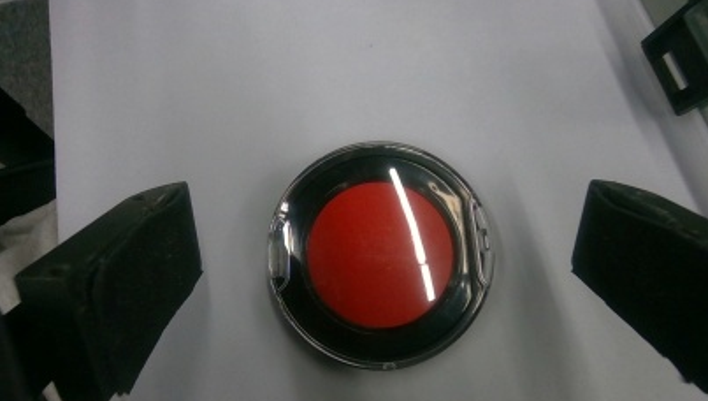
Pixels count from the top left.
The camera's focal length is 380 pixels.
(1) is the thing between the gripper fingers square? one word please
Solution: round
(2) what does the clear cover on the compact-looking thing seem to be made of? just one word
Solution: plastic
(3) depth from camera for the red-centred round case at (x=382, y=255)
Solution: 4.0 inches
(4) What's the length of the vector from the red-centred round case at (x=382, y=255) to point (x=348, y=39)?
Solution: 3.0 inches
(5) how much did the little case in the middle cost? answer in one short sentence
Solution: i can't tell its price from the photo.
